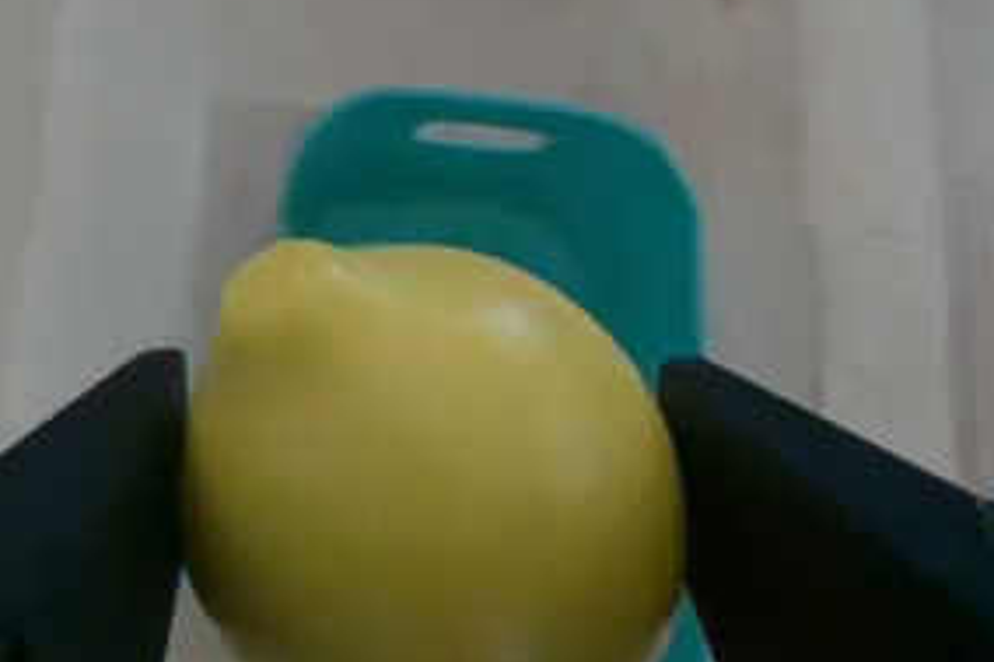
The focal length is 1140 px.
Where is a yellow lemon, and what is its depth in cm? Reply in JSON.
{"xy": [428, 453], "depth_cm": 8.3}
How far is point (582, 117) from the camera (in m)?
0.291
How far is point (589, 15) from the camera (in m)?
0.359
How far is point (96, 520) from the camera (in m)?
0.073
